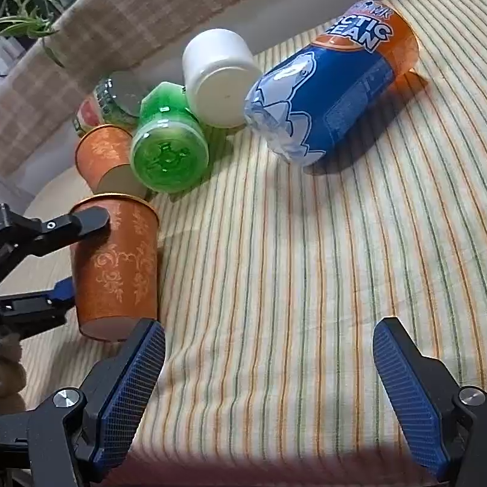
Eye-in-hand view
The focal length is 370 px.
1. What would you say the width of the green bottle is? (in metres) Digits only.
0.060
2. What distance is the cup at [113, 267] from the camera at? (in metres) Digits only.
0.215
